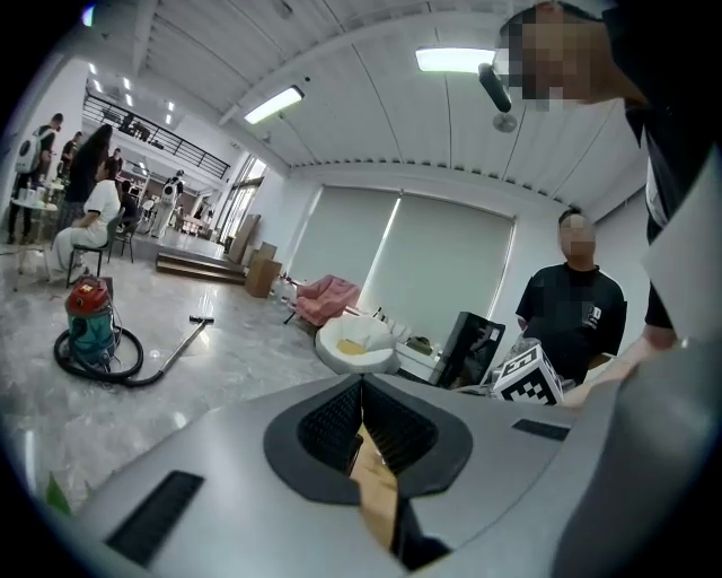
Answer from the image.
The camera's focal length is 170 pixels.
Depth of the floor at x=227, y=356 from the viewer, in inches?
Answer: 44.5 inches
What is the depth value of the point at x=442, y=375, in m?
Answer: 1.424 metres
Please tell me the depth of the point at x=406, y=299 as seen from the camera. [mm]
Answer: 2330 millimetres
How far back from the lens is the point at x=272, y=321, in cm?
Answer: 215.9 centimetres
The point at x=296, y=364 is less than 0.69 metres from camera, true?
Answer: no
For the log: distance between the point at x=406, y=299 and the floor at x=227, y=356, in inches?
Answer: 84.5 inches
